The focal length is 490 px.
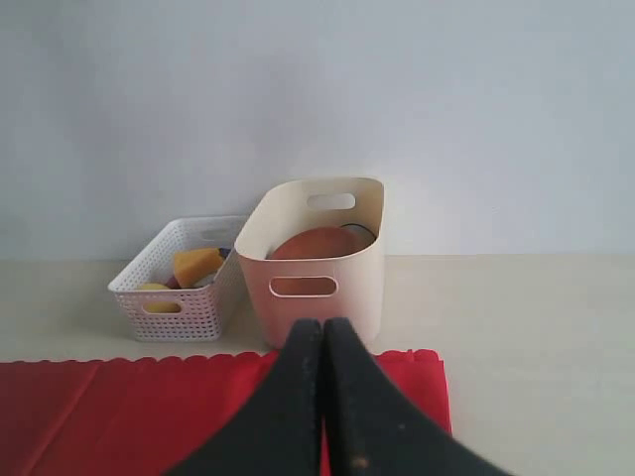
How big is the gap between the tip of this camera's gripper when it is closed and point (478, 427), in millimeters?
434

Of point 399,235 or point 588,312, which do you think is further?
point 399,235

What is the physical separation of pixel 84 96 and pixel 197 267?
33.2 centimetres

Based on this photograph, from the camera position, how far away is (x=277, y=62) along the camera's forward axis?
0.689 m

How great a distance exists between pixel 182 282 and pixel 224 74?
12.02 inches

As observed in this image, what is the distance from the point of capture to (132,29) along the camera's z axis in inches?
27.83

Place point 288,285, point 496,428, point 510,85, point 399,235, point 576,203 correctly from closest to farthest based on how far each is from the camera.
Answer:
point 496,428 → point 288,285 → point 510,85 → point 576,203 → point 399,235

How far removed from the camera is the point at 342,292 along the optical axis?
557mm

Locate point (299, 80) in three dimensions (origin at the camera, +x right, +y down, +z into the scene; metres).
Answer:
(-0.024, -0.196, 0.695)

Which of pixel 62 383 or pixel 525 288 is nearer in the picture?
pixel 62 383

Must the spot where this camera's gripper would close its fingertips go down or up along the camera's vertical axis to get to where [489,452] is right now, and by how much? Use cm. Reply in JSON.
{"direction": "down", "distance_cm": 18.5}

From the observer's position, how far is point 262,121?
0.736 m

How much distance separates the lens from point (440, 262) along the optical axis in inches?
30.12

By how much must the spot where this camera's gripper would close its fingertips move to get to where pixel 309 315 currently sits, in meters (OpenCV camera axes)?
(-0.009, 0.082, 0.461)

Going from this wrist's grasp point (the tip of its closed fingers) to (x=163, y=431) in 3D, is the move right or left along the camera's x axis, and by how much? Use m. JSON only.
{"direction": "left", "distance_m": 0.164}

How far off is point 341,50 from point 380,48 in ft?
0.170

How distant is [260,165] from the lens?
2.537 ft

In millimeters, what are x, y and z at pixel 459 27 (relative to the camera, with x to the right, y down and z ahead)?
(182, -241, 621)

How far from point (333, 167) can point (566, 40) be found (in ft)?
1.127

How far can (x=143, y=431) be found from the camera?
0.531 m

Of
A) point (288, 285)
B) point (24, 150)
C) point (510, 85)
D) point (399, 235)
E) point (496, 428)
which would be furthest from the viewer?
point (24, 150)

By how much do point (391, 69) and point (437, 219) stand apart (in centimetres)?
23.8

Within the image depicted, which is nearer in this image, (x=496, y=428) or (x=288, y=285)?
(x=496, y=428)

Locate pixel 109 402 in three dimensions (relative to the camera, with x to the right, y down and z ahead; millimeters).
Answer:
(-241, 215, 577)

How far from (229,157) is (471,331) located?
0.440 m

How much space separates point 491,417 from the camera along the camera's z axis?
49.5 cm

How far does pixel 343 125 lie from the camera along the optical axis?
0.715 m
